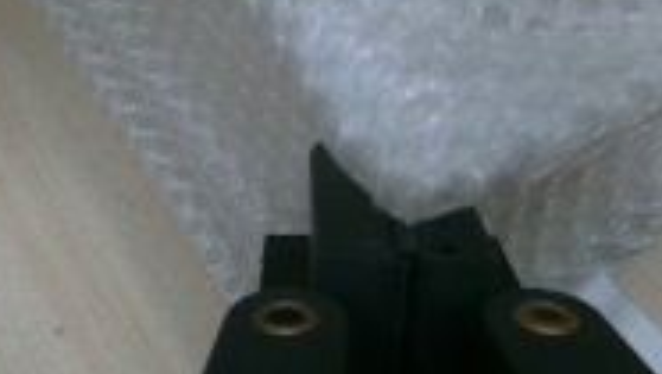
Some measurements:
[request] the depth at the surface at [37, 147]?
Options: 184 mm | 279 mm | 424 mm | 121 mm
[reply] 121 mm
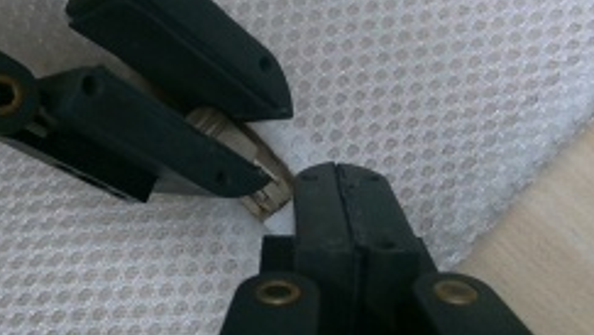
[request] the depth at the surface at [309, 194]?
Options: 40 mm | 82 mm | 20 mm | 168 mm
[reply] 82 mm
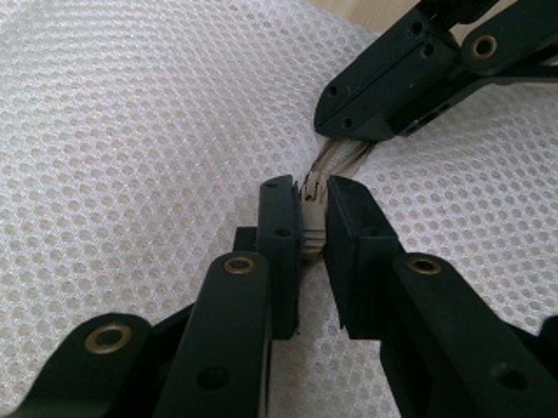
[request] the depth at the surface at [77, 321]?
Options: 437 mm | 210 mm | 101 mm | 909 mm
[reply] 101 mm
